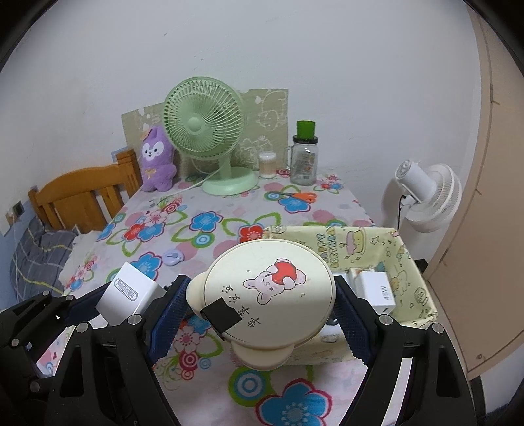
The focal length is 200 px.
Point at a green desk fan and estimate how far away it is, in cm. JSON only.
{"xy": [209, 138], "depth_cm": 41.9}
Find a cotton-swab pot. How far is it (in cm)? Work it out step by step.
Position in the image: (267, 164)
Edge pixels: (267, 151), (268, 178)
Span in the image = √((268 - 267)² + (178 - 151)²) = 27 px
Actual span ≈ 8.5 cm
Distance from the camera = focal length × actual span / span in the image = 200 × 8.5 / 27 = 63.0 cm
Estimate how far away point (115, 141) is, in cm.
57.9
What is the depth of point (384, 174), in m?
0.699
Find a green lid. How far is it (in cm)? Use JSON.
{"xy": [306, 129], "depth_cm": 48.6}
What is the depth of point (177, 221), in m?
0.461
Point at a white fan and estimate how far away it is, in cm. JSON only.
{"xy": [429, 197], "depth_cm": 52.9}
